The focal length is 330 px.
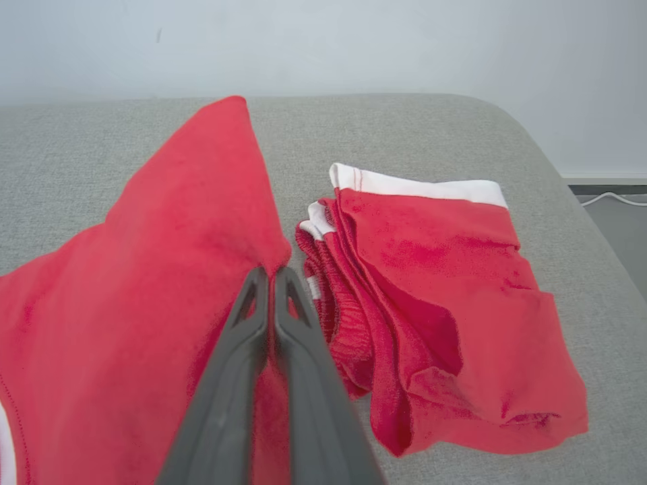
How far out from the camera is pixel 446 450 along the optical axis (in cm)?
19.8

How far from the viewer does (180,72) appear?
1.484 ft

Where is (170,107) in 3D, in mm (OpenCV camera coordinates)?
(-159, -141, 325)

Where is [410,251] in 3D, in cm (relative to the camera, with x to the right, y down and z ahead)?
(5.2, 0.5, 20.8)

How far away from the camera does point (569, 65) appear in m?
0.549

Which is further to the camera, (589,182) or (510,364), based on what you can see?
(589,182)

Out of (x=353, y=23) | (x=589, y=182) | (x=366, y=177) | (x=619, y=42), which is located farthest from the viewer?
(x=589, y=182)

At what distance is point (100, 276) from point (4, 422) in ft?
0.324

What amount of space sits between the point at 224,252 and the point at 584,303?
0.289m

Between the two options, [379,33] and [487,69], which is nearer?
[379,33]

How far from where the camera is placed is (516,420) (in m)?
0.185

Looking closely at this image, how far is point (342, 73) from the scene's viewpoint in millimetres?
500

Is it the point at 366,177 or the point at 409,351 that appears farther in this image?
the point at 366,177

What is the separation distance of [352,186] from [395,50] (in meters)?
0.379

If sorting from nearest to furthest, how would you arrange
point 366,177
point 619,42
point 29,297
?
1. point 29,297
2. point 366,177
3. point 619,42

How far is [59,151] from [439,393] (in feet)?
1.113

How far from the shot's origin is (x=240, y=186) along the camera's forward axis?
0.113m

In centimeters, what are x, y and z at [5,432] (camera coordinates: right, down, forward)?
(-15.5, 9.4, 13.8)

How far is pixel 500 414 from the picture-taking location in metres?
0.164

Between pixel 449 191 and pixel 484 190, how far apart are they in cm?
3.0

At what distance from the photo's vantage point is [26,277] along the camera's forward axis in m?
0.158

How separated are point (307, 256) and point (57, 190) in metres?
0.207

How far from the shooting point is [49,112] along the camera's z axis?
299 mm
